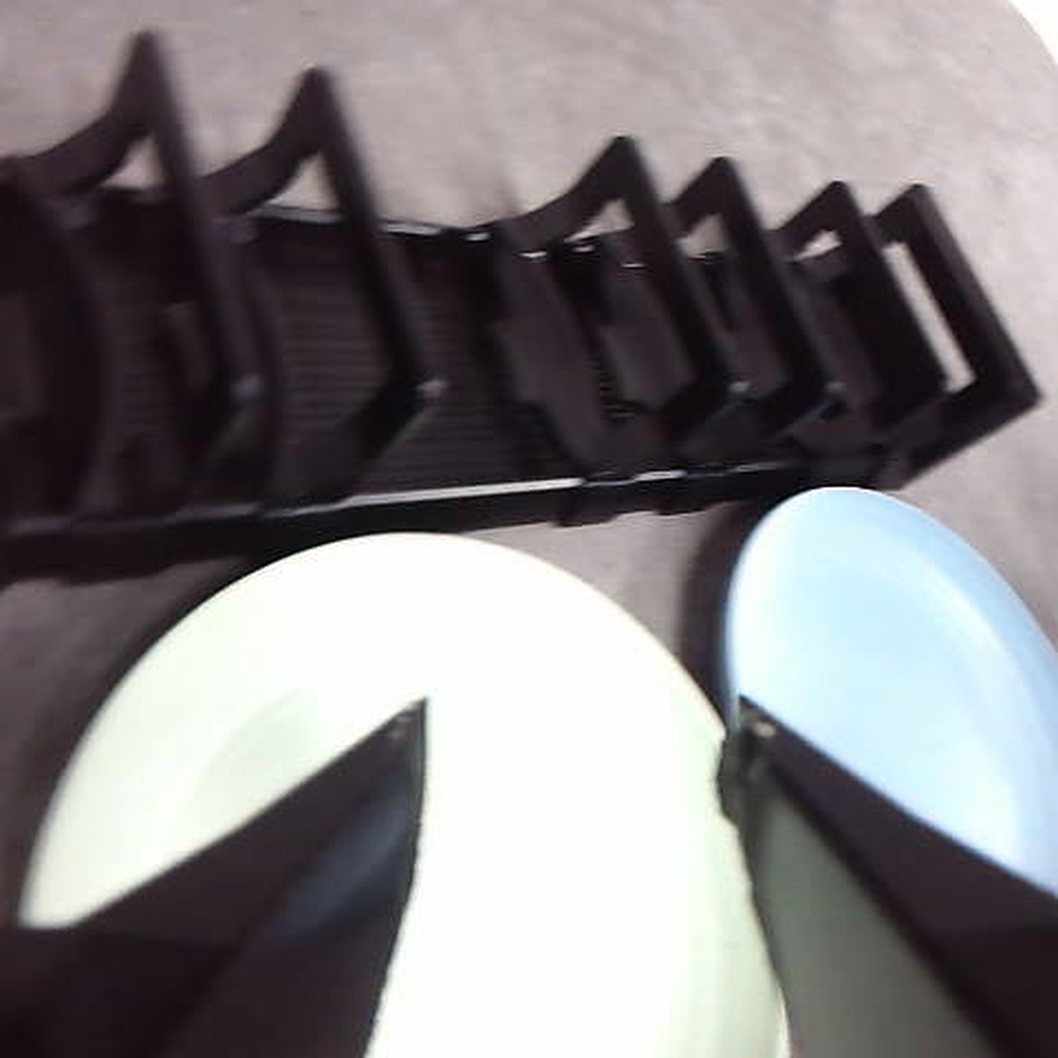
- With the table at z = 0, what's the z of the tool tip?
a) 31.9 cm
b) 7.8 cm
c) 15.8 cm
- c) 15.8 cm
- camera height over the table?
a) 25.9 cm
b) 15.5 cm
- a) 25.9 cm
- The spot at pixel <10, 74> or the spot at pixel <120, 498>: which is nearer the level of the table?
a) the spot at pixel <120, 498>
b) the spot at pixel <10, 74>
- b) the spot at pixel <10, 74>
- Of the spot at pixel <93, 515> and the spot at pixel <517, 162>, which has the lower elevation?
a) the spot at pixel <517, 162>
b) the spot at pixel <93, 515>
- a) the spot at pixel <517, 162>
